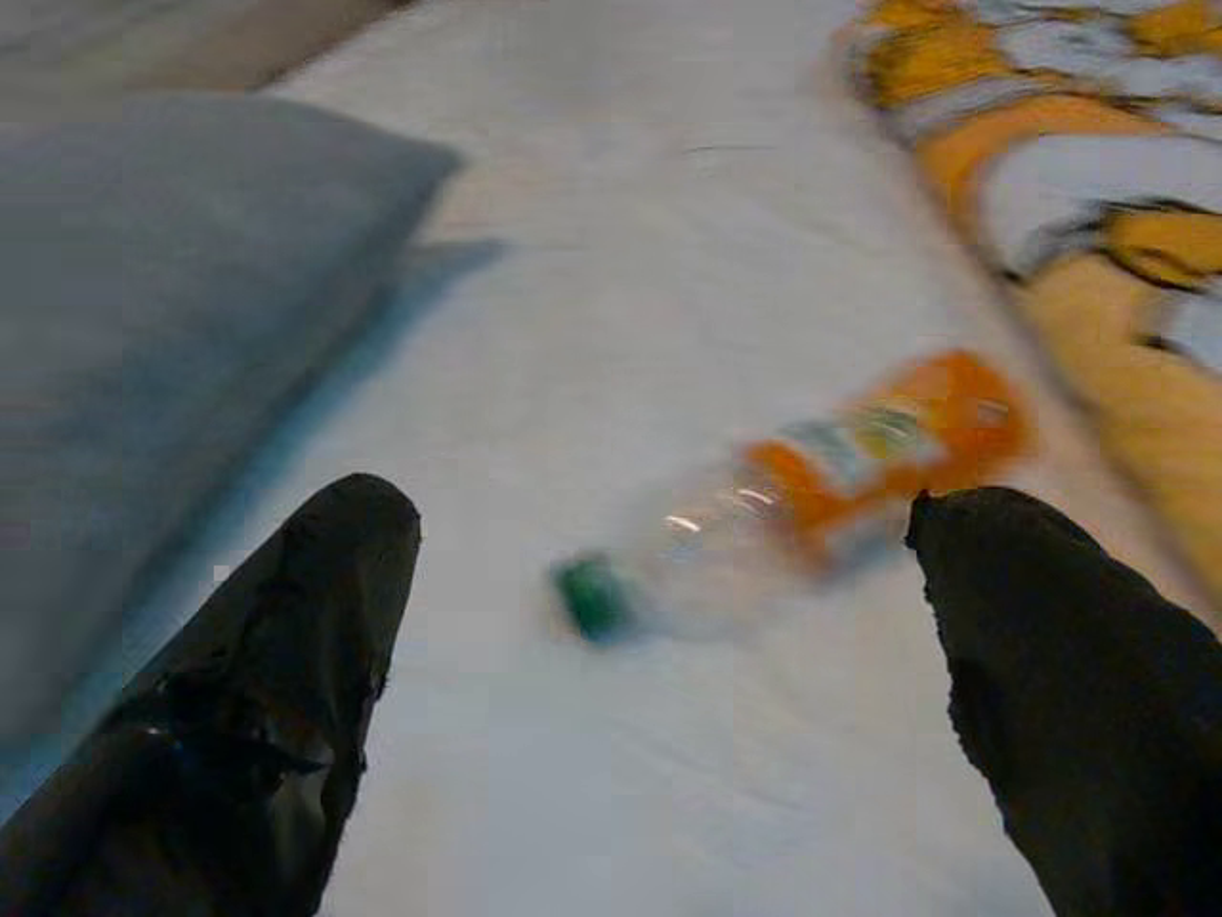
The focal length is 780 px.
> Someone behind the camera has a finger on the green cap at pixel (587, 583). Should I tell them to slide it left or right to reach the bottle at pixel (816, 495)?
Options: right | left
right
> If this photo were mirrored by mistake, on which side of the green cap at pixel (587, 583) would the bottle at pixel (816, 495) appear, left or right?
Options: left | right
left
